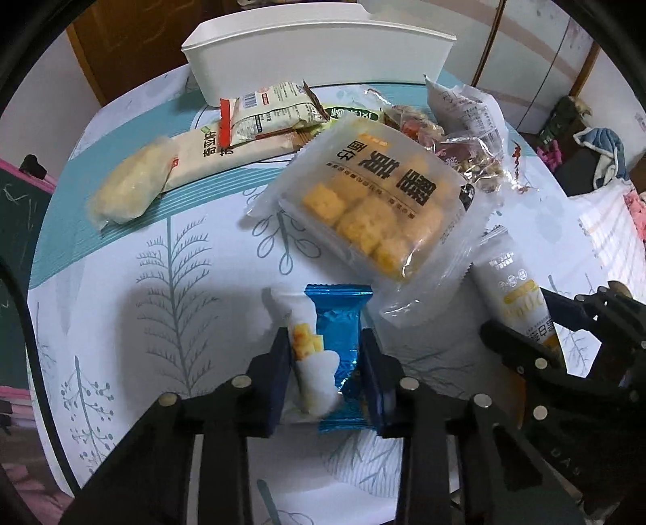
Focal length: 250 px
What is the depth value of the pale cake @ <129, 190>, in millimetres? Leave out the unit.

125

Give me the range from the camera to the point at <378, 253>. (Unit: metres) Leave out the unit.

0.107

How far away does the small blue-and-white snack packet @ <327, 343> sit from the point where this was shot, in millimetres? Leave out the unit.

107

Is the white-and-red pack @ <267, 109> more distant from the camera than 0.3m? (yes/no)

no

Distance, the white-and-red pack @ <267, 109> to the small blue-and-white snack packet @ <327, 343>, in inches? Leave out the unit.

6.8

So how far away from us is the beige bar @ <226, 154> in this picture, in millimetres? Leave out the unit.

163

